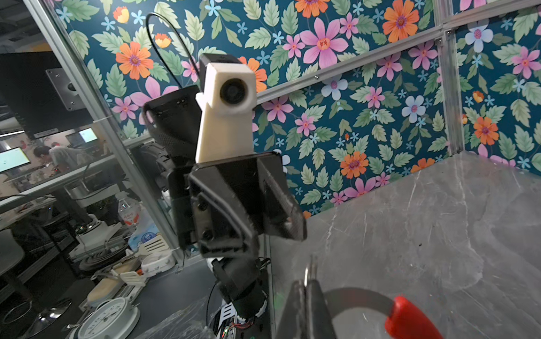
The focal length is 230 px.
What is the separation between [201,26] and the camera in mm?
657

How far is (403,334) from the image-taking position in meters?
0.10

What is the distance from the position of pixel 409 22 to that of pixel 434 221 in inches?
22.28

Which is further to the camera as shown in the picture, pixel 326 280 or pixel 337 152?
pixel 337 152

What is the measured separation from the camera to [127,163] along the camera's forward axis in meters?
0.72

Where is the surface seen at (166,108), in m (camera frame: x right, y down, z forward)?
(-0.101, -0.058, 0.249)

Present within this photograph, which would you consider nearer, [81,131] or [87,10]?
[87,10]

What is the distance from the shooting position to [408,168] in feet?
2.66

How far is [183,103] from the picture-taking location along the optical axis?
0.25 m

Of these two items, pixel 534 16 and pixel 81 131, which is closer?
pixel 534 16

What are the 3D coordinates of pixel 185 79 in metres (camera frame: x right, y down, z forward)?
(-0.233, -0.243, 0.698)

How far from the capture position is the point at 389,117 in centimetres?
75.2

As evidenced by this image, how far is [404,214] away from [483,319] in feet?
0.93

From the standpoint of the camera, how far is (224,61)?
0.594ft

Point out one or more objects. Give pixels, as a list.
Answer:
- hoop (356, 296)

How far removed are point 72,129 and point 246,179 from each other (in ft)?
2.67

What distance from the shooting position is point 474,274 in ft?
1.28

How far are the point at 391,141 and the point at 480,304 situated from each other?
0.53m
